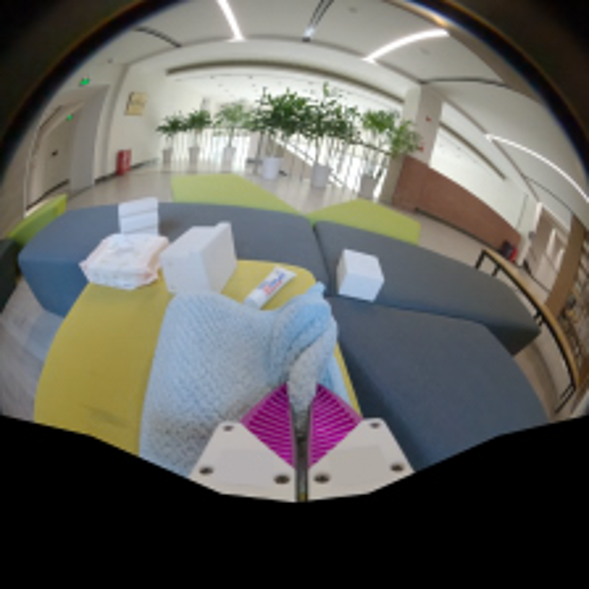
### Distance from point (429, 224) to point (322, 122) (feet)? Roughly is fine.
about 9 ft

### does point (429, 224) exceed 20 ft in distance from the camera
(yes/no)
no

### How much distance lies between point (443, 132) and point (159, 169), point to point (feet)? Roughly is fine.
about 23 ft

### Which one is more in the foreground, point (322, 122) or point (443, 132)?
point (322, 122)

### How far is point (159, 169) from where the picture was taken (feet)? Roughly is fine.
about 13 ft

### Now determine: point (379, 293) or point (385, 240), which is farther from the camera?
point (385, 240)

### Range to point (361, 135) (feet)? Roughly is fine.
about 11 ft

